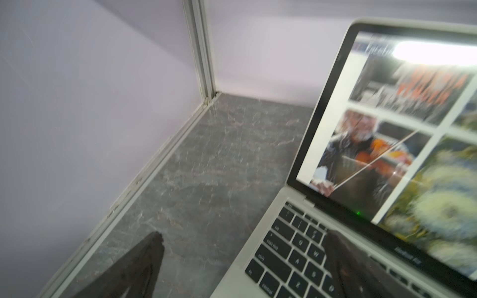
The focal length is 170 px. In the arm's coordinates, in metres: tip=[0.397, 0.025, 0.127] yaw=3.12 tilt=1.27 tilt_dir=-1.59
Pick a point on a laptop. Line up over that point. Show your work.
Laptop: at (381, 179)
Where the gripper would land: (243, 284)
Gap right in the image ~ 0.162 m
Gap up in the image ~ 0.081 m
Image right, in the arm's axes = (cos(yaw), sin(yaw)) = (cos(3.12), sin(3.12)) = (-1.000, 0.022)
Image up, in the arm's axes = (-sin(yaw), cos(yaw)) = (-0.022, -1.000)
Move = gap right * image right + gap up * image up = 0.162 * (-1.000, 0.022) + 0.081 * (-0.022, -1.000) = (-0.164, -0.077) m
Target = tip + move = (0.397, 0.025) + (-0.164, -0.077) = (0.233, -0.052) m
Distance to move = sqrt((-0.164)**2 + (-0.077)**2) = 0.181 m
Lined up to begin with (within 0.02 m)? 0.181 >= 0.02, so no
